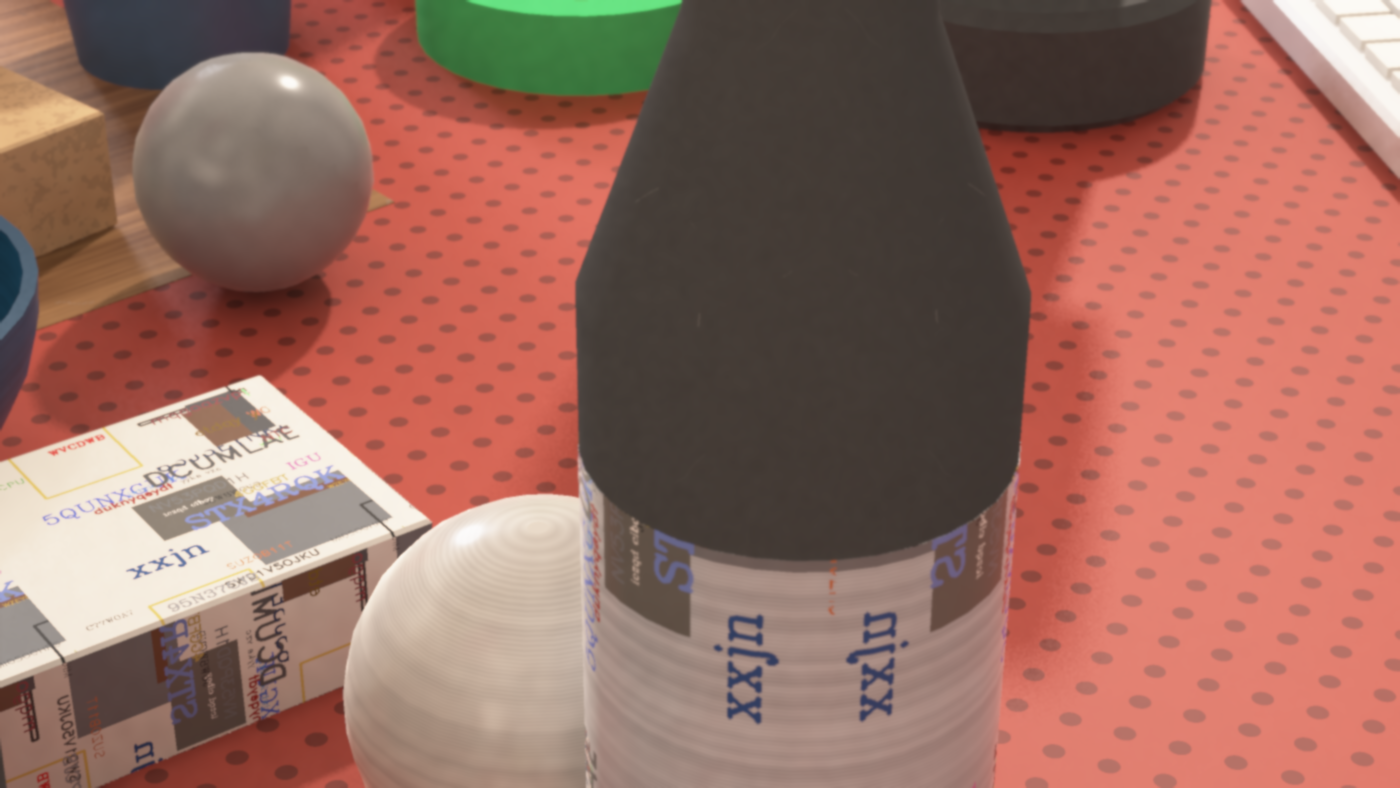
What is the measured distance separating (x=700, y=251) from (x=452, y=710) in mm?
119

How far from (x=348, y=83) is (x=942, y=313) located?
0.44m

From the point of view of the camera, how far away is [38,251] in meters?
0.64

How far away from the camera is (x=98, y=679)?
17.97 inches

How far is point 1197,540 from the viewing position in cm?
53.7

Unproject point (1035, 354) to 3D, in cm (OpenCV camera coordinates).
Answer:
(7.8, -0.9, 60.3)

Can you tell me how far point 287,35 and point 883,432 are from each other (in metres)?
0.47

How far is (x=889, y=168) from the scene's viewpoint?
0.31 m

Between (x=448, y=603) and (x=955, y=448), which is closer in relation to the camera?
(x=955, y=448)

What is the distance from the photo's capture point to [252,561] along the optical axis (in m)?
0.48

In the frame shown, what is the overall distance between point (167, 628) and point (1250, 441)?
0.24 m

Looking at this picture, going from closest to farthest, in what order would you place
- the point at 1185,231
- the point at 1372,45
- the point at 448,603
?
the point at 448,603 → the point at 1185,231 → the point at 1372,45

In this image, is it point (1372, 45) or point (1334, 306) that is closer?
point (1334, 306)

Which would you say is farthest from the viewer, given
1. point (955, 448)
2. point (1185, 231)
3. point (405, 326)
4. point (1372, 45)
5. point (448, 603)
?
point (1372, 45)

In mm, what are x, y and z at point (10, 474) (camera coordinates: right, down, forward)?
(-133, 16, 501)

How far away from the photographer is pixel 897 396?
317mm

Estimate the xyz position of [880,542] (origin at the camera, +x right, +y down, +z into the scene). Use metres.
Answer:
(0.023, 0.019, 0.327)

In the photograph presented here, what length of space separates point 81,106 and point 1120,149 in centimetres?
27.2

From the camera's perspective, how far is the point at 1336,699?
491 mm

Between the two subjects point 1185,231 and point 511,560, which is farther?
point 1185,231

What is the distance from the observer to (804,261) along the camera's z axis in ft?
1.02

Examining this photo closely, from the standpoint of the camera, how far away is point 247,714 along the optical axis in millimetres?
481
